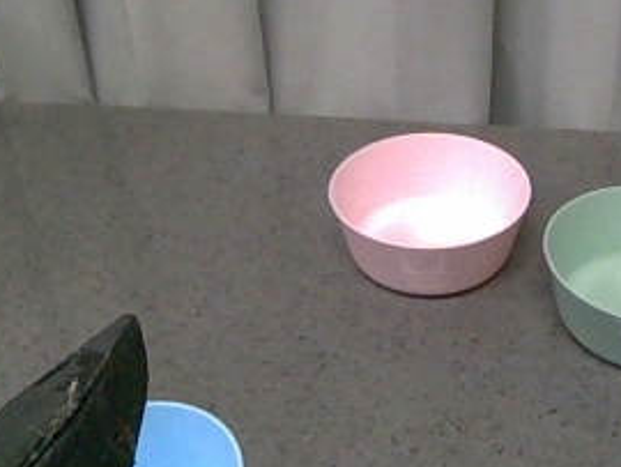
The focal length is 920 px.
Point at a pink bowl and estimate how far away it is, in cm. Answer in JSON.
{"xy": [431, 205], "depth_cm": 59.6}
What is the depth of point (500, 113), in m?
0.73
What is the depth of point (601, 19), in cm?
65.2
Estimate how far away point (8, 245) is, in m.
0.57
